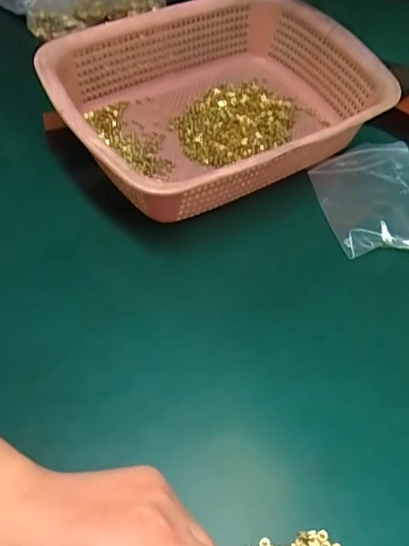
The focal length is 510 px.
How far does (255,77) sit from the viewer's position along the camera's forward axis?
579 mm

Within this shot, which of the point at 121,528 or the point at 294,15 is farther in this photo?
the point at 294,15

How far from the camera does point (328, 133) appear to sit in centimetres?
44.0

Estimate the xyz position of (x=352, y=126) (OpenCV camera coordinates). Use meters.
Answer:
(0.134, -0.132, 0.455)

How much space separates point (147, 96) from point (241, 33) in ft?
0.438

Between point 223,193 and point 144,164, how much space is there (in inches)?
3.37

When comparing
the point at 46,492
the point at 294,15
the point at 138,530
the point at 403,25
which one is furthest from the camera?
the point at 403,25

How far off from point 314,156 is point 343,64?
0.411 ft

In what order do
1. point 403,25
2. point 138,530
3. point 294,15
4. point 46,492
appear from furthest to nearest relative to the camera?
point 403,25, point 294,15, point 46,492, point 138,530

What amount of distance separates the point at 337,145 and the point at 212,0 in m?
0.216

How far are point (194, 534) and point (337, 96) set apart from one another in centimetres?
46.3

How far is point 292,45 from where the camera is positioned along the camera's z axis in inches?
21.49

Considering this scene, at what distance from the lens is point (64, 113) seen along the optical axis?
0.423 metres

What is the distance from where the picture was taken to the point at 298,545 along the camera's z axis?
25.7cm

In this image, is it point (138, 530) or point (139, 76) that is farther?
point (139, 76)

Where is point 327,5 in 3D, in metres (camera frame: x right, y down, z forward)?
(0.210, -0.457, 0.863)

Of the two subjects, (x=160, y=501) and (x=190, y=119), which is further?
(x=190, y=119)

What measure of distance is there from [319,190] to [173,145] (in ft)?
0.500

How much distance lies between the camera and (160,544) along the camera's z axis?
0.205m

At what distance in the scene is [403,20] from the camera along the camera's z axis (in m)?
0.844

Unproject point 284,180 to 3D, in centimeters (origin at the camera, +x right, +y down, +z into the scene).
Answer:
(7.8, -9.0, 49.4)

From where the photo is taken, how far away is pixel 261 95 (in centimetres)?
55.2

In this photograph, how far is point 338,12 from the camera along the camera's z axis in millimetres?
860
